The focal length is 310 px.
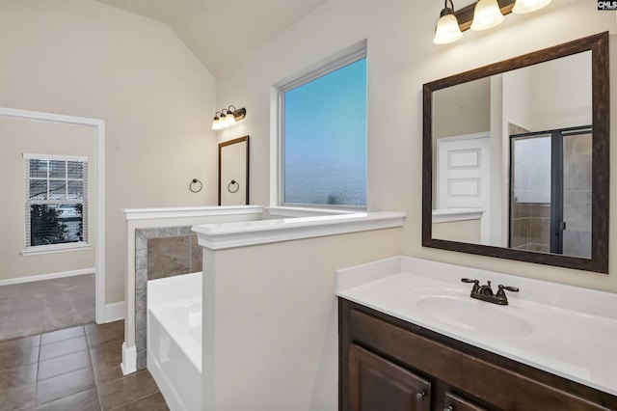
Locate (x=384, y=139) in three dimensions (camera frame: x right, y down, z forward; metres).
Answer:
(0.49, -0.43, 1.98)

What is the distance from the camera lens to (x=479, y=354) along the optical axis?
3.32ft

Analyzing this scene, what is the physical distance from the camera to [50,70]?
2.91 metres

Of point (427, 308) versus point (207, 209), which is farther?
point (207, 209)

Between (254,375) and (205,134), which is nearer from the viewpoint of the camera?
(254,375)

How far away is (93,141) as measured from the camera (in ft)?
16.0

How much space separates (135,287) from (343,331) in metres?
1.60

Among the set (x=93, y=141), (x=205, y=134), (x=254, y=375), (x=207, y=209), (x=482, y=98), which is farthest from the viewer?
(x=93, y=141)

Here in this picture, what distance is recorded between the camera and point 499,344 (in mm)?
979

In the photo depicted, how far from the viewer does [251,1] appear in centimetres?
268

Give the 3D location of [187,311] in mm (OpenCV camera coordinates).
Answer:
(-912, 796, 2305)

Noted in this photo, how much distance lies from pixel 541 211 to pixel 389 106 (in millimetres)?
1017

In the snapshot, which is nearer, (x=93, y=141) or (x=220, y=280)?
(x=220, y=280)

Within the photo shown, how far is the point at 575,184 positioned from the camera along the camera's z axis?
1.27m

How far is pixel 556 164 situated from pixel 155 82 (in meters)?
3.75

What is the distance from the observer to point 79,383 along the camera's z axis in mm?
2055

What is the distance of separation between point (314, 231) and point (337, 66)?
1.66 m

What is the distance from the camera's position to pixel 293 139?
9.68ft

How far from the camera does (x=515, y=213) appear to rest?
1445 millimetres

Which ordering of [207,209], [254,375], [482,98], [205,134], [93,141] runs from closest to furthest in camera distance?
[254,375] → [482,98] → [207,209] → [205,134] → [93,141]

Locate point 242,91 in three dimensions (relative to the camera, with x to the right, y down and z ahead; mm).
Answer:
(-734, -1269, 3396)

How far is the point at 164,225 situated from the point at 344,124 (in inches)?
63.4

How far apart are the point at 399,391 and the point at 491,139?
4.11 feet
